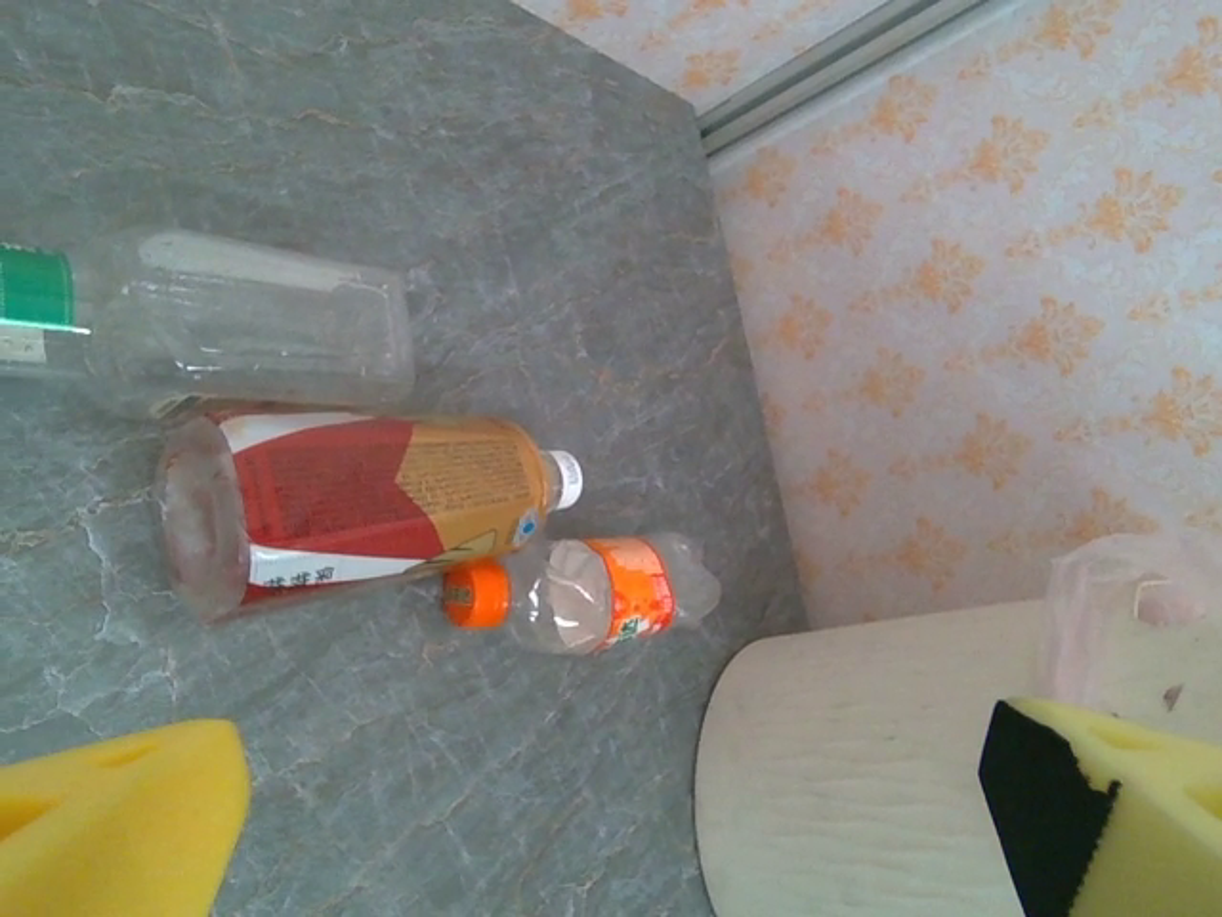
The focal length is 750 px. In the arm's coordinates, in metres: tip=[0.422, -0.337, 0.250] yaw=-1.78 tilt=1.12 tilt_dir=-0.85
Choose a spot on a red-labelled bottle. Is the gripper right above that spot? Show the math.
Red-labelled bottle: at (354, 507)
Going straight down, the gripper lands at: (47, 738)
Error right in the picture ≈ 0.057 m
Error up in the picture ≈ 0.075 m
Picture right, in the arm's axes = (cos(yaw), sin(yaw)) = (cos(-1.78), sin(-1.78)) = (-0.208, -0.978)
Picture up, in the arm's axes = (-sin(yaw), cos(yaw)) = (0.978, -0.208)
Move = error right × picture right + error up × picture up = 0.057 × (-0.208, -0.978) + 0.075 × (0.978, -0.208) = (0.061, -0.071) m
Goal = tip + move = (0.422, -0.337) + (0.061, -0.071) = (0.483, -0.408) m
Length of the move = √(0.061² + (-0.071)²) = 0.094 m
Lined up (within 0.02 m)? 0.094 ≥ 0.02, so no
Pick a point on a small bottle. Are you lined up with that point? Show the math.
Small bottle: at (602, 587)
Going straight down, the gripper lands at: (47, 738)
Error right in the picture ≈ 0.200 m
Error up in the picture ≈ 0.069 m
Picture right, in the arm's axes = (cos(yaw), sin(yaw)) = (cos(-1.78), sin(-1.78)) = (-0.208, -0.978)
Picture up, in the arm's axes = (-sin(yaw), cos(yaw)) = (0.978, -0.208)
Move = error right × picture right + error up × picture up = 0.200 × (-0.208, -0.978) + 0.069 × (0.978, -0.208) = (0.026, -0.210) m
Goal = tip + move = (0.422, -0.337) + (0.026, -0.210) = (0.448, -0.547) m
Length of the move = √(0.026² + (-0.210)²) = 0.212 m
Lined up (within 0.02 m)? 0.212 ≥ 0.02, so no
